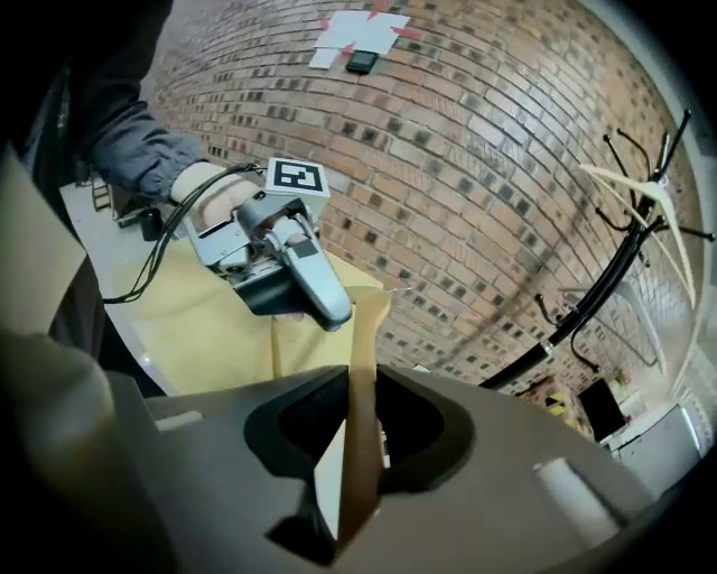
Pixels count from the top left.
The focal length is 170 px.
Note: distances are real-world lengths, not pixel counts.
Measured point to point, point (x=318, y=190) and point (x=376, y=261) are 46.8 centimeters apart.
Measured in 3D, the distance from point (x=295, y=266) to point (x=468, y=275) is 57.0 centimeters.
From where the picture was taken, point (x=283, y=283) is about 16.4 centimeters away.
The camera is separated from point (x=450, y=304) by 59.0 centimeters.
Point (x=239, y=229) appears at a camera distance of 13.5 centimeters.
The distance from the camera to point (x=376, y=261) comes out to 61.1 centimeters.
